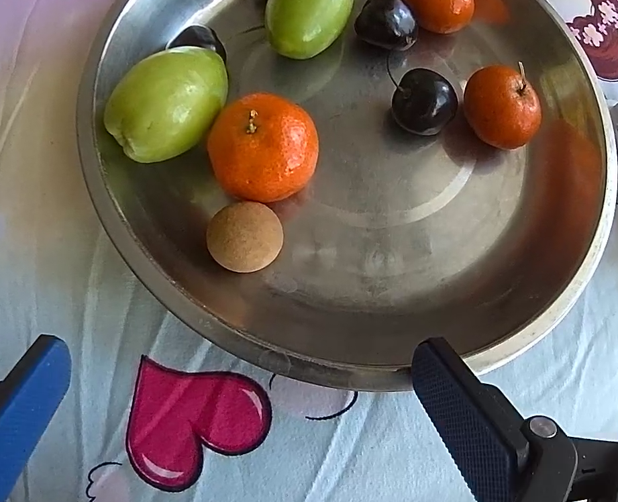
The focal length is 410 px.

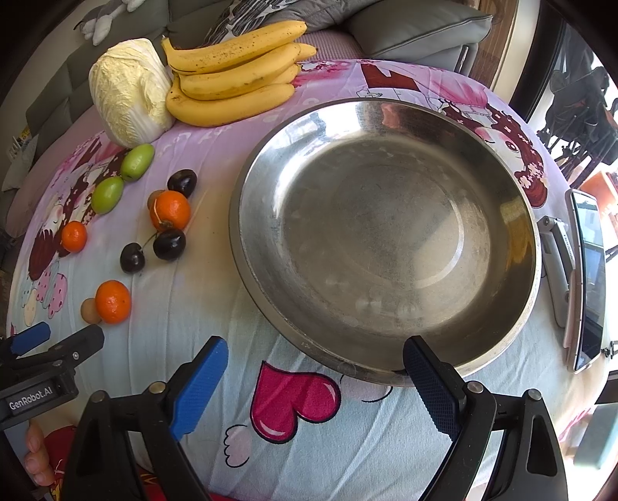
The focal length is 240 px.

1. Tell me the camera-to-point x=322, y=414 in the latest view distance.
approximately 12.3 cm
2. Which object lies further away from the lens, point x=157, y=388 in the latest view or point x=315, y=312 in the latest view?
point x=315, y=312 in the latest view
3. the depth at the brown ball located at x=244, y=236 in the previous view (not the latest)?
approximately 14.3 cm
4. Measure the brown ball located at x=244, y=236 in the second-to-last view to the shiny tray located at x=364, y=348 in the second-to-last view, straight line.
approximately 5.7 cm
